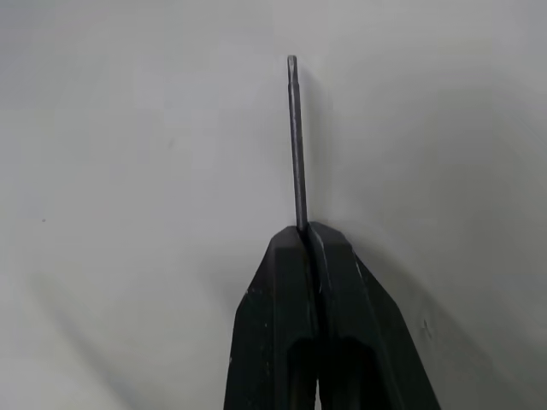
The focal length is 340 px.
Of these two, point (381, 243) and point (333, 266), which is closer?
point (333, 266)

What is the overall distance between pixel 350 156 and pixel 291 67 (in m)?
0.034

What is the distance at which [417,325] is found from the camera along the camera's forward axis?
10.1 cm

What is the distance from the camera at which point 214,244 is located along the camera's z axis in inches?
4.69

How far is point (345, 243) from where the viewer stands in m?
0.078

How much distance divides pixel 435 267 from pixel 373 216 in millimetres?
24

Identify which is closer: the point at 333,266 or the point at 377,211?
the point at 333,266

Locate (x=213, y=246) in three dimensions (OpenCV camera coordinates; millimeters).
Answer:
(-19, 15, 119)

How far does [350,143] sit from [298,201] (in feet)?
0.081

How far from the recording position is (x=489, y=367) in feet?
0.322

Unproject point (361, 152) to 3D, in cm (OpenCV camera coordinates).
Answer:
(2.9, -1.6, 10.5)

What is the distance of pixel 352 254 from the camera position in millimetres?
75

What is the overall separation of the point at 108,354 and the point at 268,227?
8.3 cm

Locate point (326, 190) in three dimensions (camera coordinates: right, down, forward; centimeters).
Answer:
(1.9, -0.5, 10.7)

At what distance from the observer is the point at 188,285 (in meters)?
0.122

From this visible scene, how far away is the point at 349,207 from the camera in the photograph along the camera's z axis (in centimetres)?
10.6

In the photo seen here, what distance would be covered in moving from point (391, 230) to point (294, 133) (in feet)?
0.140

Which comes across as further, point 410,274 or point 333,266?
point 410,274

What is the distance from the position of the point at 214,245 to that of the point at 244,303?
54mm

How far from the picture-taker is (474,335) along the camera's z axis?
0.099 metres

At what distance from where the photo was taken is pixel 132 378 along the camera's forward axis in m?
0.129
